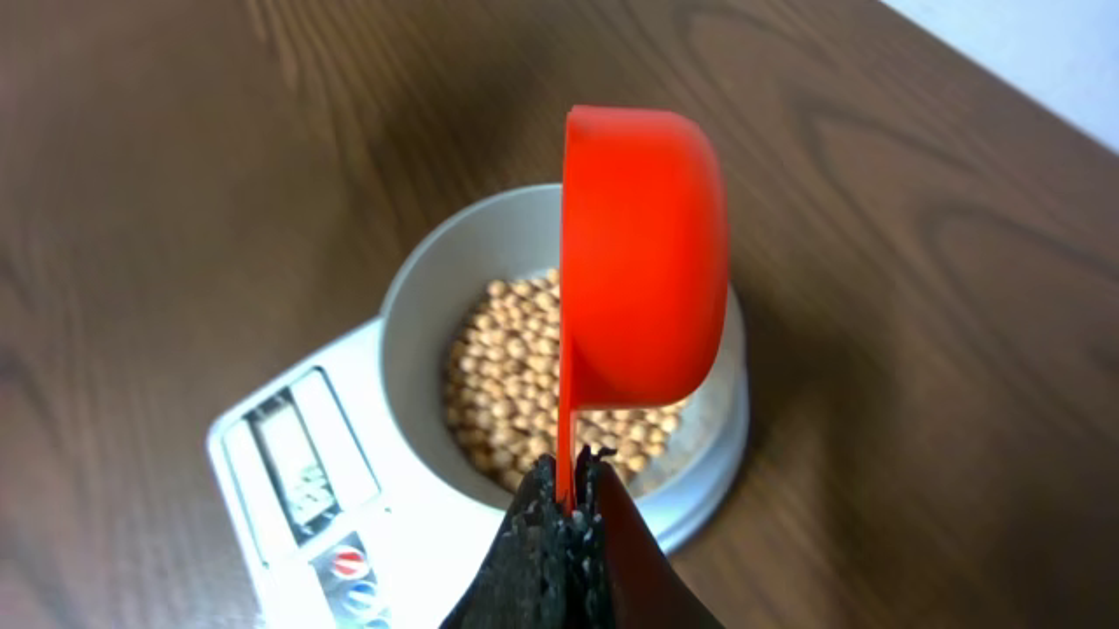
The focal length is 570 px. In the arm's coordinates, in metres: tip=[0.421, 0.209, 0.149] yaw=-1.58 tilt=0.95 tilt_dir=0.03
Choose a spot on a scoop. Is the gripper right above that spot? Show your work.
Scoop: pixel (642, 247)
Spot straight below the gripper: (575, 587)
Error right in the picture ≈ 0.016 m
Error up in the picture ≈ 0.040 m
Picture right, in the arm's axes = (cos(yaw), sin(yaw)) = (cos(-1.58), sin(-1.58)) = (-0.009, -1.000)
Picture up, in the arm's axes = (-sin(yaw), cos(yaw)) = (1.000, -0.009)
Move = error right × picture right + error up × picture up = 0.016 × (-0.009, -1.000) + 0.040 × (1.000, -0.009) = (0.040, -0.016) m
Goal = tip + move = (0.421, 0.209) + (0.040, -0.016) = (0.461, 0.193) m
Length of the move = √(0.040² + (-0.016)²) = 0.043 m
Lined up (within 0.02 m)? 0.043 ≥ 0.02, so no
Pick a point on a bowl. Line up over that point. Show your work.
Bowl: pixel (495, 243)
Spot straight below the gripper: (575, 587)
Error right in the picture ≈ -0.029 m
Error up in the picture ≈ 0.118 m
Picture right, in the arm's axes = (cos(yaw), sin(yaw)) = (cos(-1.58), sin(-1.58)) = (-0.009, -1.000)
Picture up, in the arm's axes = (-sin(yaw), cos(yaw)) = (1.000, -0.009)
Move = error right × picture right + error up × picture up = -0.029 × (-0.009, -1.000) + 0.118 × (1.000, -0.009) = (0.118, 0.028) m
Goal = tip + move = (0.421, 0.209) + (0.118, 0.028) = (0.539, 0.237) m
Length of the move = √(0.118² + 0.028²) = 0.121 m
Already lined up (within 0.02 m)? 0.121 ≥ 0.02, so no
